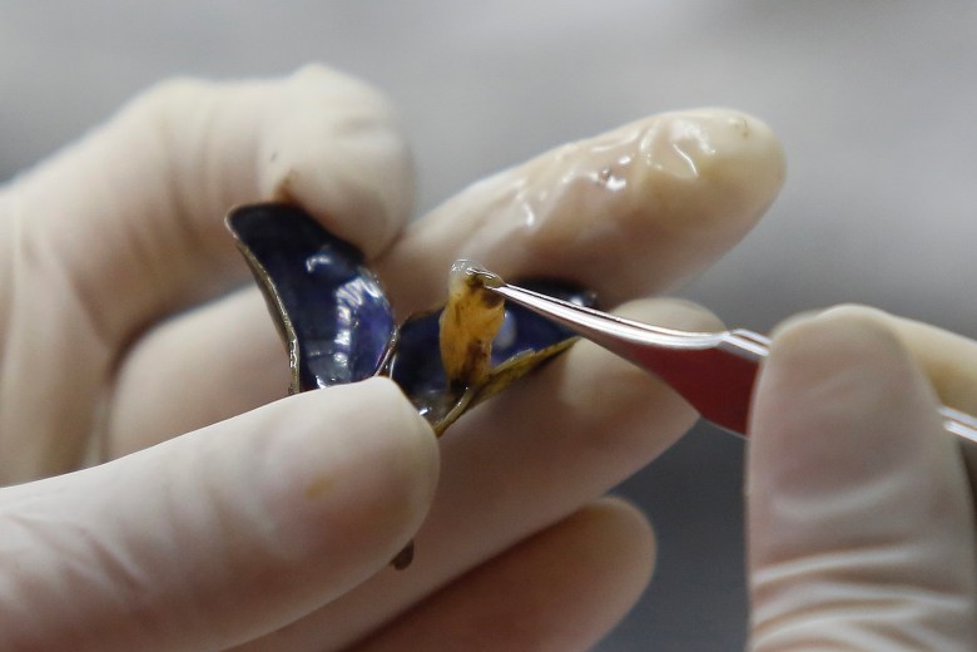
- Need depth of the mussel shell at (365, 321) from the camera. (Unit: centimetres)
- Approx. 17.7 cm
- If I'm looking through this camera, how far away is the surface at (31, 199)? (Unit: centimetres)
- Approx. 22.6 cm
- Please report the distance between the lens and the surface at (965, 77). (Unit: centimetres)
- Approx. 24.7 cm
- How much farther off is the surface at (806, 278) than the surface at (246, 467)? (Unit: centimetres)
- Approx. 8.8 cm
